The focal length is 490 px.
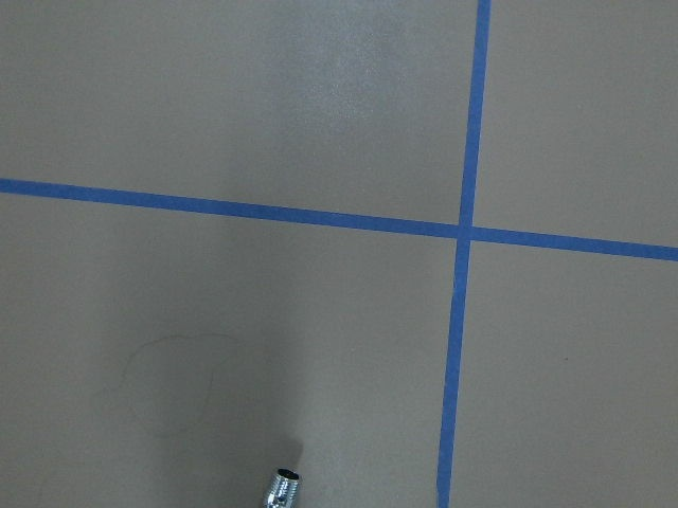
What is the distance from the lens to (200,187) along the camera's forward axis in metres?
0.35

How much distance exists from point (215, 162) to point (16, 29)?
17.4cm

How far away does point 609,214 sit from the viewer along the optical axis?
1.179ft

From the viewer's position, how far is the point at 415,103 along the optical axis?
0.36 meters

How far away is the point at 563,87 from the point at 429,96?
100mm

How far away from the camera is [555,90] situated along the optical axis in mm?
363

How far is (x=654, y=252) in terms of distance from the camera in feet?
1.18

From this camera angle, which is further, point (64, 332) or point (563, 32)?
point (563, 32)

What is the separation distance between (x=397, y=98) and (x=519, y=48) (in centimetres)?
10.0

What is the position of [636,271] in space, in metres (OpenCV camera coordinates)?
(0.218, 0.014, 0.358)

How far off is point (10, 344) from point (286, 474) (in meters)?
0.21

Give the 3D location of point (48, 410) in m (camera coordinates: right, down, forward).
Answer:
(-0.202, 0.110, 0.338)

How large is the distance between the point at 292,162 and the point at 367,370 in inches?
6.25

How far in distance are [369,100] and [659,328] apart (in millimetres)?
270

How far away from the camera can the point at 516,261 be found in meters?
0.35

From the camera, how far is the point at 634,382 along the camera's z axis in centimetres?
35.4

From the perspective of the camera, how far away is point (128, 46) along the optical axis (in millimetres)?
353

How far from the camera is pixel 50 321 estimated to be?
34.1cm

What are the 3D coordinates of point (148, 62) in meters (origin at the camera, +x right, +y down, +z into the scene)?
(-0.138, -0.137, 0.353)

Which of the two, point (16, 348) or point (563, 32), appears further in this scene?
point (563, 32)
